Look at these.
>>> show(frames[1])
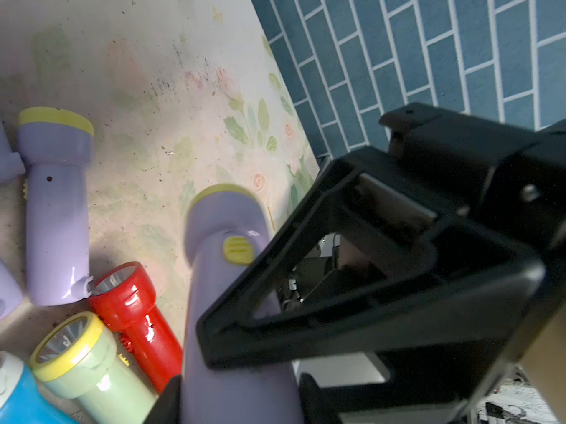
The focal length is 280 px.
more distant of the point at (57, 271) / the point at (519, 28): the point at (519, 28)
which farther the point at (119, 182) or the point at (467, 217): the point at (119, 182)
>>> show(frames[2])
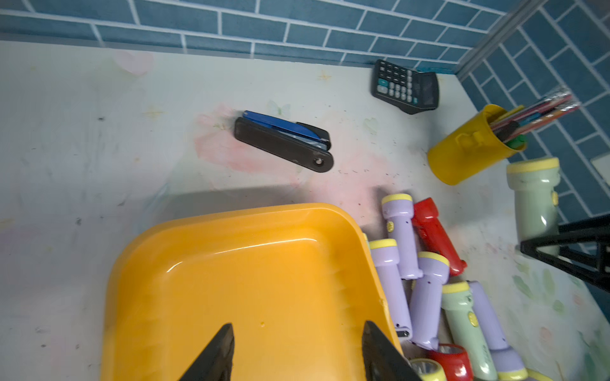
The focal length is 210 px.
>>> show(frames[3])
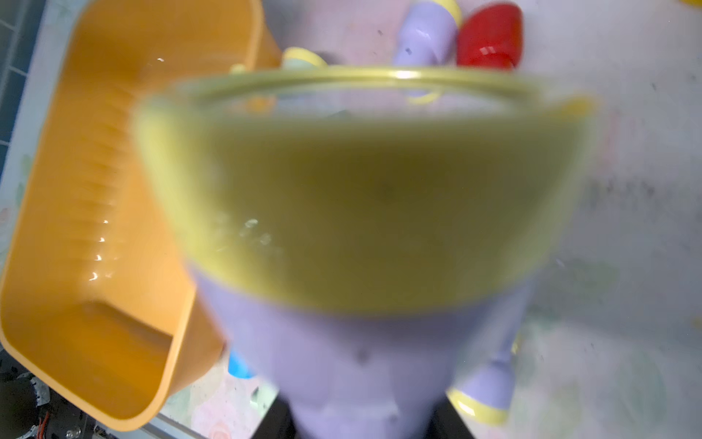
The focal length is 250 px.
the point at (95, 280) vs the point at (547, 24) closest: the point at (547, 24)
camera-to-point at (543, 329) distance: 0.181 m
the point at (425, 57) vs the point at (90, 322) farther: the point at (90, 322)
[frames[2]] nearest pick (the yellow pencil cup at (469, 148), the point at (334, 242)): the point at (334, 242)
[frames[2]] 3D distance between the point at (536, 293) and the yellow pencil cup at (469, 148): 0.303 m
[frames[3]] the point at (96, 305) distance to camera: 0.299 m
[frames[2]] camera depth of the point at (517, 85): 0.553 m
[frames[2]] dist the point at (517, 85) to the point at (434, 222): 0.512 m
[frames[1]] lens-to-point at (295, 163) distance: 0.543 m
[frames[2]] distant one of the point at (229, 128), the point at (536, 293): the point at (536, 293)
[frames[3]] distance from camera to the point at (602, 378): 0.169 m
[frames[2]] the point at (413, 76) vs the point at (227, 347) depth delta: 0.424 m
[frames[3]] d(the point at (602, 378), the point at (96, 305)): 0.502 m
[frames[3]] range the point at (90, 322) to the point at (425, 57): 0.427 m
